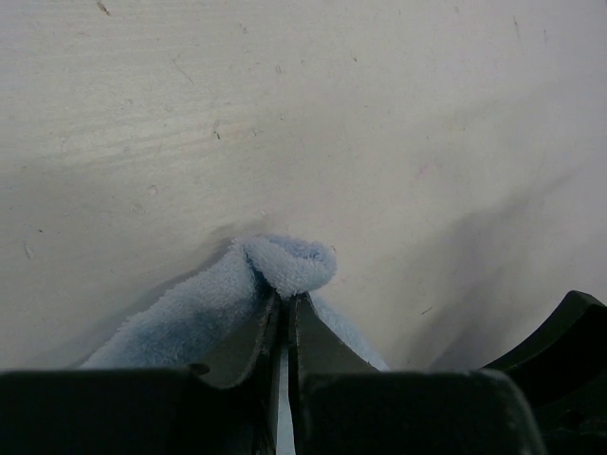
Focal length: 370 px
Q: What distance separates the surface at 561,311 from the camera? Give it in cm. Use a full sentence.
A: The estimated depth of the surface at 561,311 from the camera is 19.8 centimeters.
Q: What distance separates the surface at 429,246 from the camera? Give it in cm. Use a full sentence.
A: The estimated depth of the surface at 429,246 from the camera is 21.9 centimeters.
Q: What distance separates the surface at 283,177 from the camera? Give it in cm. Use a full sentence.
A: The estimated depth of the surface at 283,177 from the camera is 16.2 centimeters.
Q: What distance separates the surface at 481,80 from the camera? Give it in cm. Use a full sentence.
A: The estimated depth of the surface at 481,80 from the camera is 23.6 centimeters.
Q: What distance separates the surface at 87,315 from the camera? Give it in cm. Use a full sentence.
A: The estimated depth of the surface at 87,315 from the camera is 12.4 centimeters.
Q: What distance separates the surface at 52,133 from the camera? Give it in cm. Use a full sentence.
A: The estimated depth of the surface at 52,133 from the camera is 11.5 centimeters.
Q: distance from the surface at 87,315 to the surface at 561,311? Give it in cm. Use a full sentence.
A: A string stretched from the surface at 87,315 to the surface at 561,311 would measure 22.4 centimeters.
